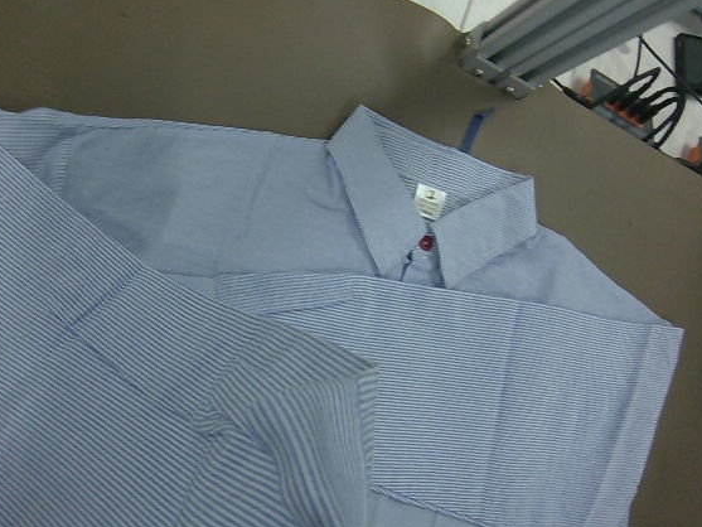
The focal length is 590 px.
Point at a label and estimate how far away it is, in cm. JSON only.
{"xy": [427, 197], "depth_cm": 46.6}
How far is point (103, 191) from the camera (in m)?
0.384
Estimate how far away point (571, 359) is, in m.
0.504
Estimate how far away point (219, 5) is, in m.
0.416
